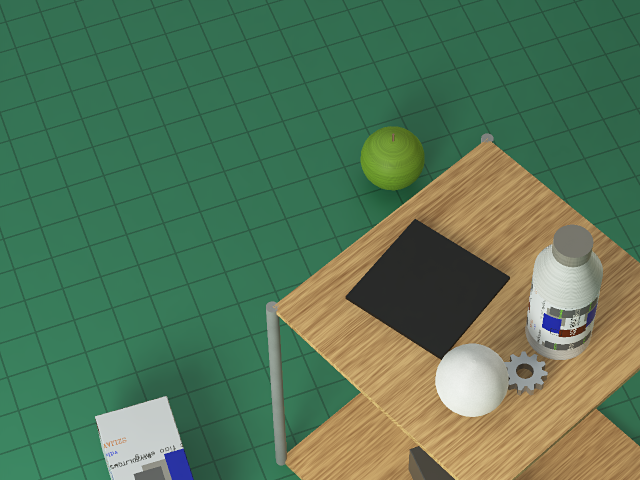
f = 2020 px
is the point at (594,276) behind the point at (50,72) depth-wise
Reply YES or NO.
NO

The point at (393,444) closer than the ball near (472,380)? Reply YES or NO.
NO

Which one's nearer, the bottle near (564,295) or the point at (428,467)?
The bottle near (564,295)

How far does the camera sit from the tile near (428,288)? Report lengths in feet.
Roughly 5.4 feet

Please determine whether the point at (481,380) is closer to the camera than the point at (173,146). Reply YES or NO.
YES

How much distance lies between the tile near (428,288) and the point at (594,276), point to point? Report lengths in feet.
Roughly 0.5 feet

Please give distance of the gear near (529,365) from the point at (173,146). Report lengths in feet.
Roughly 2.0 feet

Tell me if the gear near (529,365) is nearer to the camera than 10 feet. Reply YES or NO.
YES

